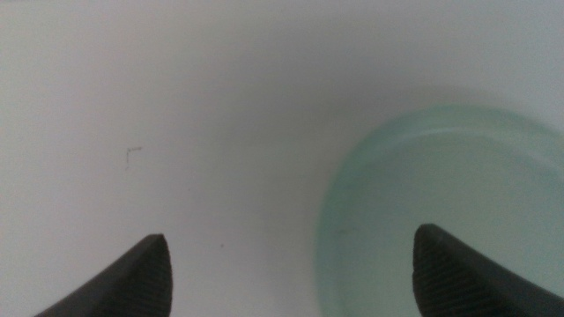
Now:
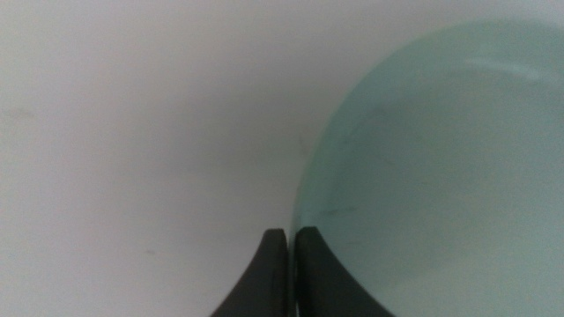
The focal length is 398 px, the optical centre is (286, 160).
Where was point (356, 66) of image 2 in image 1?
[370, 117]
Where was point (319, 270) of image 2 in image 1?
on the gripper
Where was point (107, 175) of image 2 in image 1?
[197, 192]
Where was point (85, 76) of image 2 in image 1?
[180, 121]
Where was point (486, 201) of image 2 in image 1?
[461, 217]
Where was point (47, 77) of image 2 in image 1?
[154, 122]
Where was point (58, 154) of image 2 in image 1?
[163, 176]
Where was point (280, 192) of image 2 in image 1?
[315, 207]
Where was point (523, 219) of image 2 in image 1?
[488, 232]
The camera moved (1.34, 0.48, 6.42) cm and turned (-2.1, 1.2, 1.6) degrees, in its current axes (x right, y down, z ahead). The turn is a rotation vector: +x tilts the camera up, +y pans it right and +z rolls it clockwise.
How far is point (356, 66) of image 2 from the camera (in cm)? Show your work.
Match in image 1: (370, 117)
Lens distortion: small
With the camera's turn undone = (370, 117) rotated by (2.1, -1.2, -1.6) degrees = (360, 100)
Parallax in y = 100 - 66 = 34 px
Pixels from centre = 100 - 160 = -60 px
Depth = (focal length · move down - pixels from centre · move ahead) / parallax = (398 · 0.48 - (-60) · 6.42) / 34 = (191.04 - (-385.2)) / 34 = 576.24 / 34 = 16.9 cm
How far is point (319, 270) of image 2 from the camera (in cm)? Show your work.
Match in image 1: it moves with the camera, so can't triangulate
Estimated depth ≈ 9.0 cm
